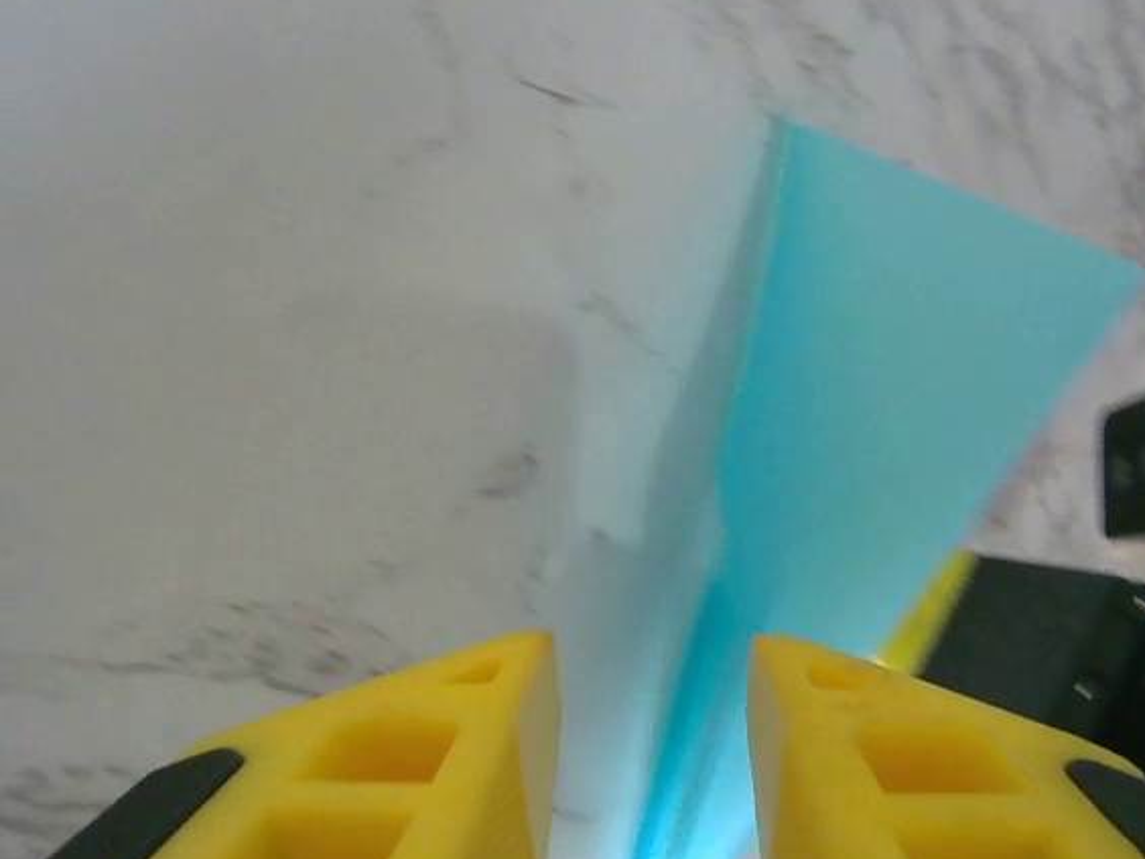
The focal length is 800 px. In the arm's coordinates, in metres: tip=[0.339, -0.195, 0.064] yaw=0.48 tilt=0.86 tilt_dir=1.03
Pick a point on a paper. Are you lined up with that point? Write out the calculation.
Paper: pixel (894, 388)
Spot straight below the gripper: (415, 570)
Gap right in the image: about 0.085 m
Gap up in the image: about 0.030 m
Image right, in the arm's axes = (cos(yaw), sin(yaw)) = (cos(0.48), sin(0.48)) = (0.887, 0.462)
Image up, in the arm's axes = (-sin(yaw), cos(yaw)) = (-0.462, 0.887)
Move = gap right * image right + gap up * image up = 0.085 * (0.887, 0.462) + 0.030 * (-0.462, 0.887) = (0.062, 0.066) m
Target = tip + move = (0.339, -0.195) + (0.062, 0.066) = (0.401, -0.129) m
Length of the move = sqrt(0.062^2 + 0.066^2) = 0.091 m
Lined up (within 0.02 m)? 0.091 >= 0.02, so no
